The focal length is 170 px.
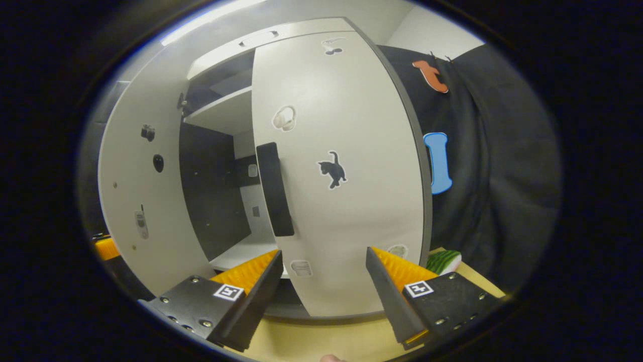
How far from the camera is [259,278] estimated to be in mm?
89

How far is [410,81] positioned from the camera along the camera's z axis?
508mm

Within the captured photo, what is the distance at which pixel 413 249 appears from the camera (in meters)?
0.223

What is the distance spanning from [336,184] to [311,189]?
0.038 m

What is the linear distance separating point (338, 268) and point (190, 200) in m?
0.390

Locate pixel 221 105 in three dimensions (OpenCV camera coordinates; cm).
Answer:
(-25.6, -23.0, 30.1)

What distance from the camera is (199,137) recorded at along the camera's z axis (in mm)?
361

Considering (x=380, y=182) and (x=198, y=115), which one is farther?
(x=198, y=115)

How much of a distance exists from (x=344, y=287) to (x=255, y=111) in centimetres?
40.0

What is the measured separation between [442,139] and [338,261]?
696 millimetres

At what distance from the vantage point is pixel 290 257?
0.818 ft

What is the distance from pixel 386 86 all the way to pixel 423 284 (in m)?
0.297

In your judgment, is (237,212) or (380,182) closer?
(380,182)

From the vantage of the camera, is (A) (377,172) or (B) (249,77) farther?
(B) (249,77)

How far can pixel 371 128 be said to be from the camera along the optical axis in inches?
8.53

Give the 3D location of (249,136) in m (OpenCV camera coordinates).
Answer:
(-0.275, -0.209, 0.542)

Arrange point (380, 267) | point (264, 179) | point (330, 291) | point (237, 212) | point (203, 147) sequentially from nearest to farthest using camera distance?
point (380, 267), point (264, 179), point (330, 291), point (203, 147), point (237, 212)

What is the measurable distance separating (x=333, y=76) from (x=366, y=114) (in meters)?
0.101

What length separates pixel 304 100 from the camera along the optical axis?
22.4 centimetres

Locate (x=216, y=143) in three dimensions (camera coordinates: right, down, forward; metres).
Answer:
(-0.360, -0.160, 0.442)

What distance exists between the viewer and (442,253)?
0.411 meters

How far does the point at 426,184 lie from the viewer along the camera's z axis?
21.1cm

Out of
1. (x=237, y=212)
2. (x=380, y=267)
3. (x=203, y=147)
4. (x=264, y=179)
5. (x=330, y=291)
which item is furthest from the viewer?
(x=237, y=212)
